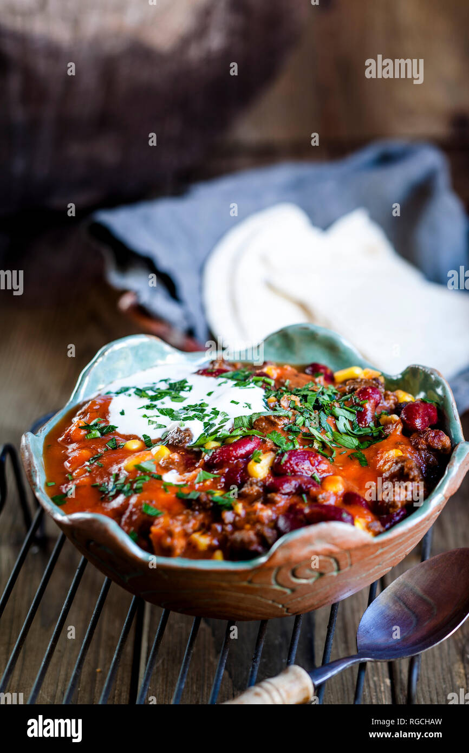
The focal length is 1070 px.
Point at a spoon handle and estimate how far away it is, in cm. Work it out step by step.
Position in the image: (293, 683)
Edges: (225, 703), (365, 660)
Apparent span = sqrt((365 - 225)**2 + (703 - 660)**2) = 146 px
True span ~ 4.1 cm
Depth = focal length * true span / apparent span = 1070 * 4.1 / 146 = 30.0 cm
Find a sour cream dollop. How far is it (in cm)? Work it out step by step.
Position in the image: (181, 401)
Edges: (110, 404), (264, 398)
Apparent span = sqrt((264 - 110)**2 + (404 - 398)**2) = 154 px
True span ~ 5.2 cm
Depth = focal length * true span / apparent span = 1070 * 5.2 / 154 = 36.1 cm
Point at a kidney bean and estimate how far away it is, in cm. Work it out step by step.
Position in the image: (310, 515)
Edges: (277, 520), (349, 513)
Apparent span = sqrt((349 - 277)**2 + (520 - 513)**2) = 72 px
True span ~ 2.1 cm
Depth = focal length * true span / apparent span = 1070 * 2.1 / 72 = 31.2 cm
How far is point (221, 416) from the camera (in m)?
0.345
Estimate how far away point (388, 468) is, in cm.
32.9
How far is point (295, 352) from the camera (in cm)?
41.0
